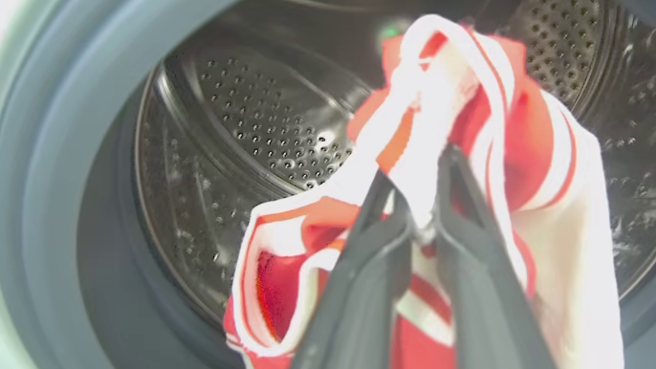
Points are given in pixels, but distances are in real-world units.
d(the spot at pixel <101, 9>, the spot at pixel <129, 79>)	2.2 cm.
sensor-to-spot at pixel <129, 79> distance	15.8 cm.
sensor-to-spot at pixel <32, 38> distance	15.7 cm.
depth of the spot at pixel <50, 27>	15.2 cm.
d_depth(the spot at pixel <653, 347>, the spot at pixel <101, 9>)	12.3 cm.
